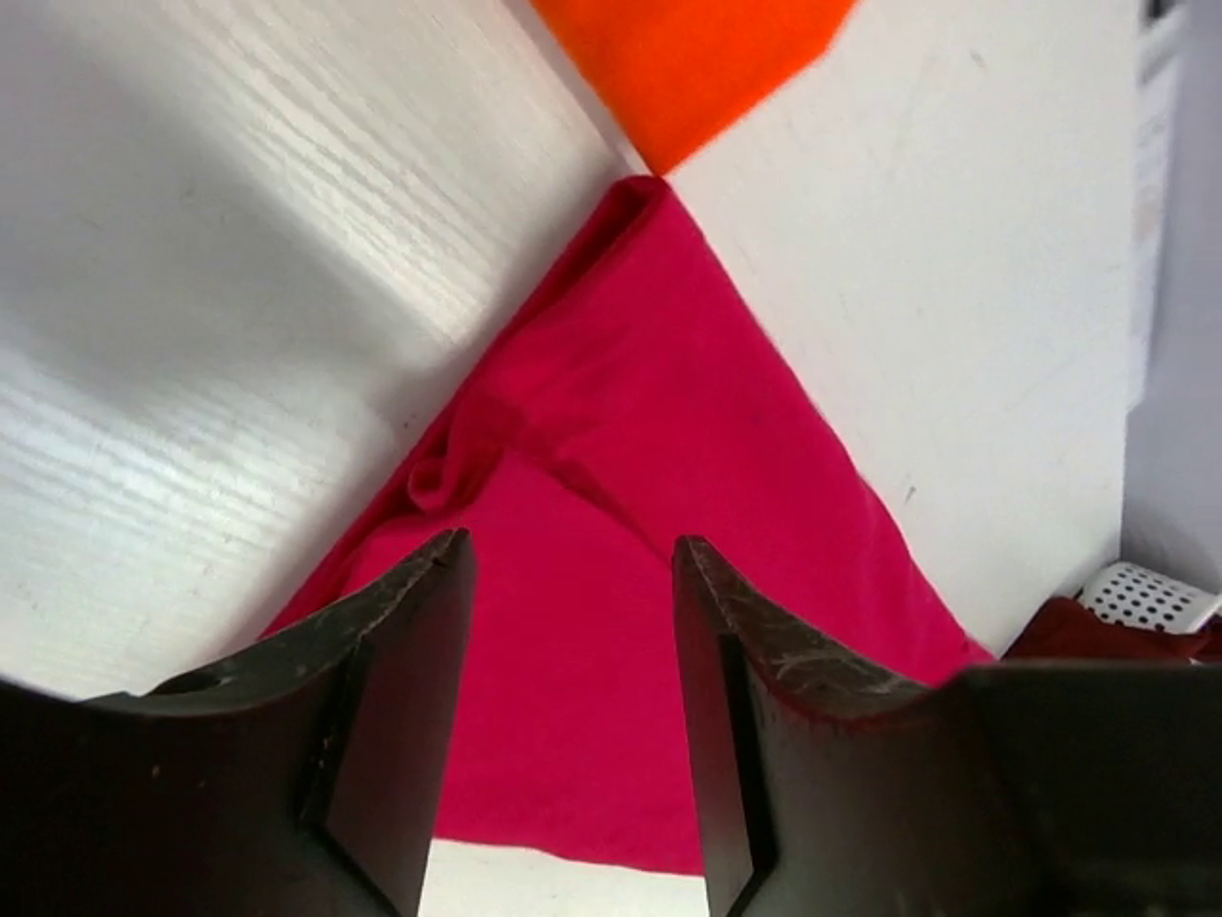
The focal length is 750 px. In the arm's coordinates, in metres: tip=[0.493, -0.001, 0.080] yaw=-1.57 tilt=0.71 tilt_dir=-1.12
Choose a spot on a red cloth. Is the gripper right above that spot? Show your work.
Red cloth: pixel (634, 415)
Where the gripper would land: (459, 450)
Error right in the picture ≈ 0.054 m
Error up in the picture ≈ -0.010 m (measured in the arm's xy plane; from this camera angle, the point appears above the landing spot)
Picture right, in the arm's axes = (cos(yaw), sin(yaw)) = (cos(-1.57), sin(-1.57)) = (0.001, -1.000)
Picture up, in the arm's axes = (-sin(yaw), cos(yaw)) = (1.000, 0.001)
Move = error right × picture right + error up × picture up = 0.054 × (0.001, -1.000) + (-0.010) × (1.000, 0.001) = (-0.010, -0.054) m
New position = tip + move = (0.493, -0.001) + (-0.010, -0.054) = (0.483, -0.055) m
Distance to move = √((-0.010)² + (-0.054)²) = 0.055 m
Lined up (within 0.02 m)? 0.055 ≥ 0.02, so no
